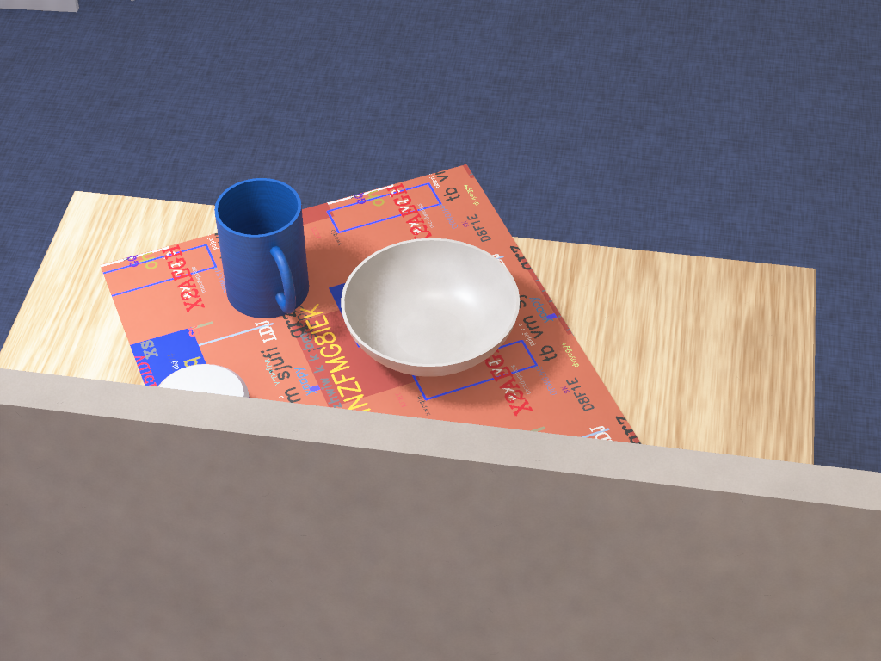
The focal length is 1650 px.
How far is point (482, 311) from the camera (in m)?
1.554
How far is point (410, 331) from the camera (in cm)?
154.6
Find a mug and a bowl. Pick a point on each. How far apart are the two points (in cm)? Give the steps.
Mug: pixel (267, 259), depth ≈ 150.9 cm
Bowl: pixel (430, 305), depth ≈ 156.8 cm
Gap in the image plane ≈ 15.4 cm
Depth gap = 156.8 − 150.9 = 5.9 cm
Straight-line distance = √(gap in the image plane² + depth gap²) = √(15.4² + 5.9²) = 16.5 cm
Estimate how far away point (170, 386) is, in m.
1.461
